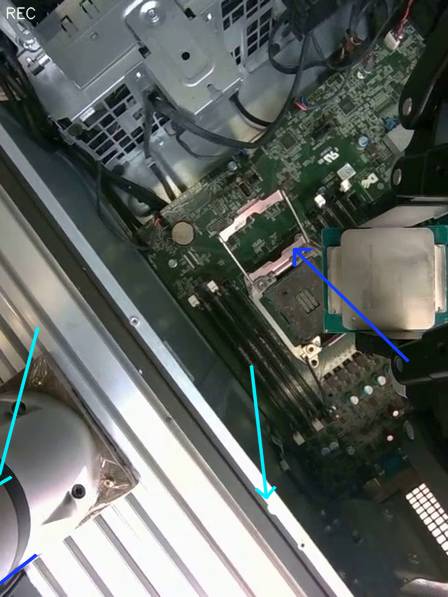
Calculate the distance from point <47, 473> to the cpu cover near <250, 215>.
About 27.2 cm.

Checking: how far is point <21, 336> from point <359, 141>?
About 36.5 cm.

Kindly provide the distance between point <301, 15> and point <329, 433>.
About 32.7 cm.

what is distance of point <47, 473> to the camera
About 29.4 cm.

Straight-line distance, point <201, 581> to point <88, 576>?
About 11.6 cm.

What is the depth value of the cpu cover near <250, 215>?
About 32.4 cm.

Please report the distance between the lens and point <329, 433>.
About 32.5 cm.

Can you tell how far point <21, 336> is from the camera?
About 36.9 cm.

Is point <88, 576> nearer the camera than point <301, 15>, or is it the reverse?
Point <301, 15>.

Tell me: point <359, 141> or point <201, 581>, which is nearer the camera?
Point <359, 141>.

